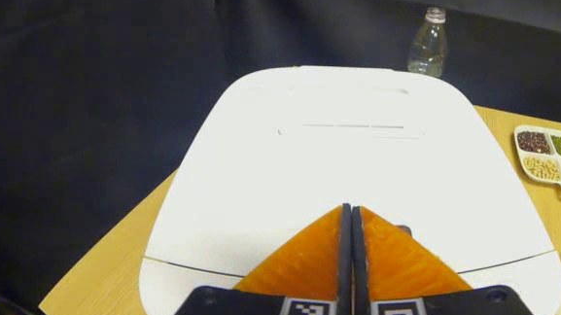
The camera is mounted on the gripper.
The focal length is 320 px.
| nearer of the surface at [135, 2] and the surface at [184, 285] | The surface at [184, 285] |
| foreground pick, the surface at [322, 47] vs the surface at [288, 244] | The surface at [288, 244] |
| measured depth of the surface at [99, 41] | 52.5 centimetres |
